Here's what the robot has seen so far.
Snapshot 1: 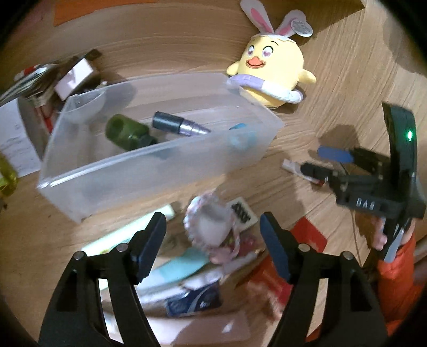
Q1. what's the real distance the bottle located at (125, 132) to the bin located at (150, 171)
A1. Best guess: 7.9 cm.

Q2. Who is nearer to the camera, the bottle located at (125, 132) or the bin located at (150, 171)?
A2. The bin.

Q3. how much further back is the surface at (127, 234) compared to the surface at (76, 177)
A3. 3.8 cm more distance.

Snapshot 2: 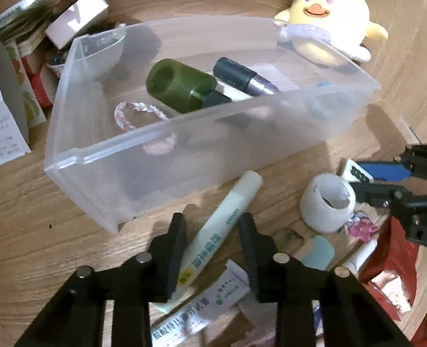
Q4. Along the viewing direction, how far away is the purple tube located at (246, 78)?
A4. I'd estimate 19.0 cm.

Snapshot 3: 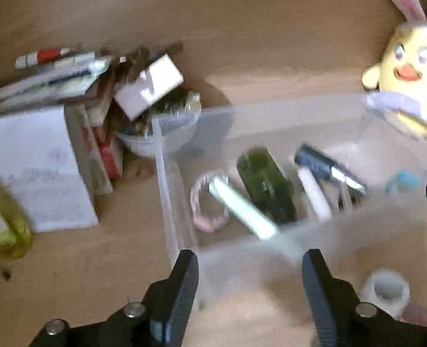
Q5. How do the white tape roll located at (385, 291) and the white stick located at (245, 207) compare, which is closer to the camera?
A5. Going with the white tape roll.

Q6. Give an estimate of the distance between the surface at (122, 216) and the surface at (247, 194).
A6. roughly 13.1 cm

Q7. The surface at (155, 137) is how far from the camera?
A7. I'd estimate 24.0 cm.

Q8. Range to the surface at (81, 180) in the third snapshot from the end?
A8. Roughly 9.8 cm.

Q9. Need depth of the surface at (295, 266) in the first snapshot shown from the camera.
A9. Maybe 6.2 cm.

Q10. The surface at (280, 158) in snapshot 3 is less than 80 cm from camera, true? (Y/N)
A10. Y

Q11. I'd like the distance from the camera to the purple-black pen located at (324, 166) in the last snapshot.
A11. Its depth is about 27.1 cm.

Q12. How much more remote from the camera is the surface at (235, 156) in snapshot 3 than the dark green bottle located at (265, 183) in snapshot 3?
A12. 7.2 cm.

